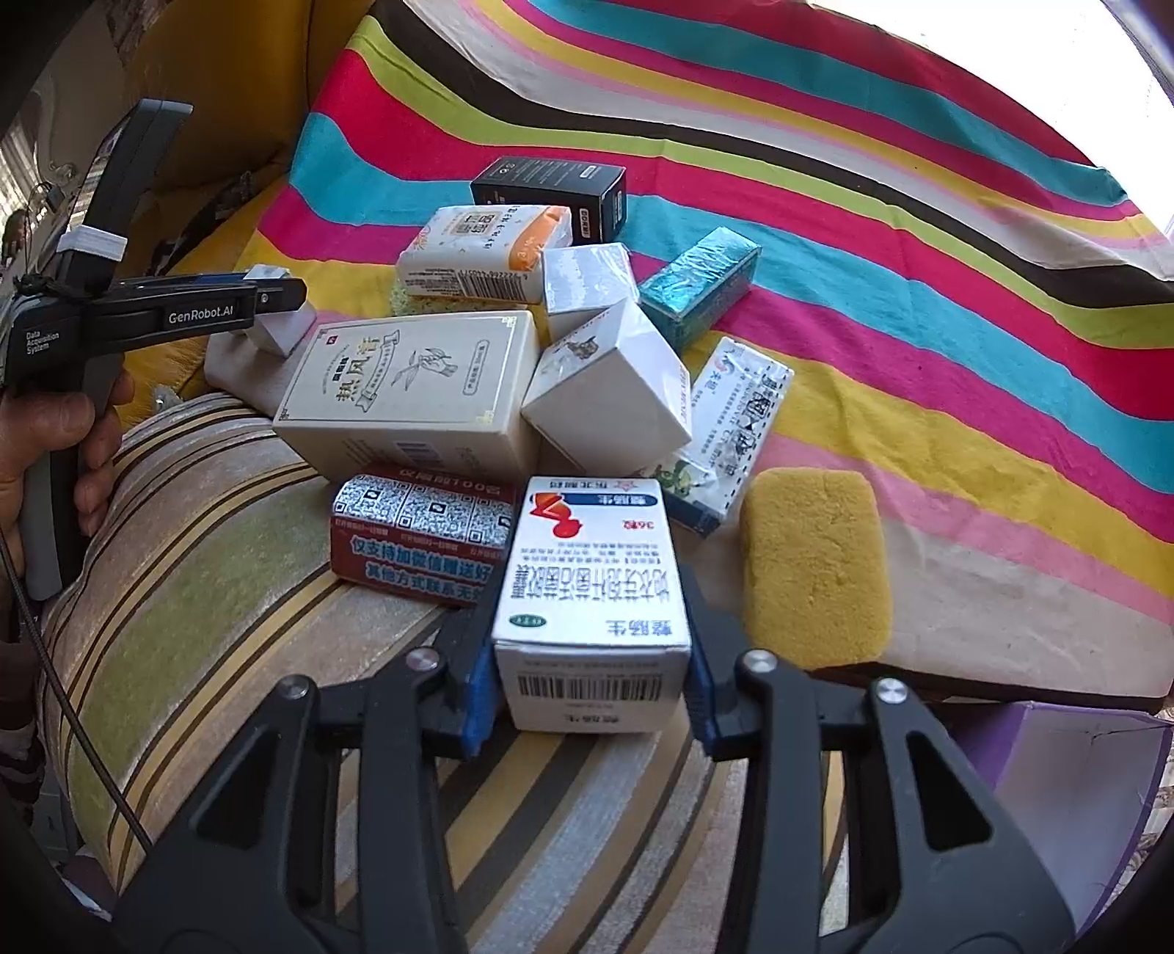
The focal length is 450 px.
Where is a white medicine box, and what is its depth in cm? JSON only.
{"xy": [593, 643], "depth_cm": 8.4}
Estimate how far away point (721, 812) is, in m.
0.086
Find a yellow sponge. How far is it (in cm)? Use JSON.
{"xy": [817, 604], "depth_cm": 12.0}
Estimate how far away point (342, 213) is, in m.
0.282
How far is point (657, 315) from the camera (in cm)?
17.7
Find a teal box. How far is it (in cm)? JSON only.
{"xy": [695, 289], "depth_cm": 17.6}
